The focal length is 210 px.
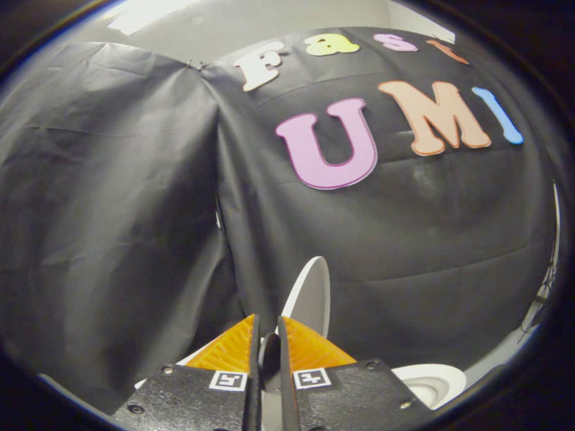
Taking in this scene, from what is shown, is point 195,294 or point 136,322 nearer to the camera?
point 136,322

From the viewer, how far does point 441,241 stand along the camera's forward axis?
0.422 meters

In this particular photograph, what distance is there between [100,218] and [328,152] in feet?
2.066

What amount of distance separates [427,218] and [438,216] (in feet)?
0.117

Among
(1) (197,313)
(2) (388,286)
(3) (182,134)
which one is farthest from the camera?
(3) (182,134)

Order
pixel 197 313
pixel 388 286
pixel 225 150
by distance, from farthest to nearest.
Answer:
pixel 225 150, pixel 388 286, pixel 197 313

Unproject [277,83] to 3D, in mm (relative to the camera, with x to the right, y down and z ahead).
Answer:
(-28, -625, 668)

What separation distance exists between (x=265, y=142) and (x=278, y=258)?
1.451ft

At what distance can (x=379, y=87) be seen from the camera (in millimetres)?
500

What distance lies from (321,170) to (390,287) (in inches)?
16.45

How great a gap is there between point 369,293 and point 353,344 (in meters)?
0.202

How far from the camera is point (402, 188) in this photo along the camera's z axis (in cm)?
47.9

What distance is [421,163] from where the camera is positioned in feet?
1.494

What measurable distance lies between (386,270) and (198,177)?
61.4 cm

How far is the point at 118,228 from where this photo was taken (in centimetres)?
33.1

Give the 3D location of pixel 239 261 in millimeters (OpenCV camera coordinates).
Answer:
(-139, 152, 570)

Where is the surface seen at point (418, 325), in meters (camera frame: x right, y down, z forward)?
(0.384, 0.346, 0.406)

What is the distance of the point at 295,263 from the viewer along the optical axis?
55.9 centimetres

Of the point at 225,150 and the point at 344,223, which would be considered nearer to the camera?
the point at 344,223

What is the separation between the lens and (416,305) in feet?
1.386

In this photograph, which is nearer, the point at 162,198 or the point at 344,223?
the point at 162,198

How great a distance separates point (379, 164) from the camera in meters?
0.506

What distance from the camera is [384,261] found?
0.476 meters
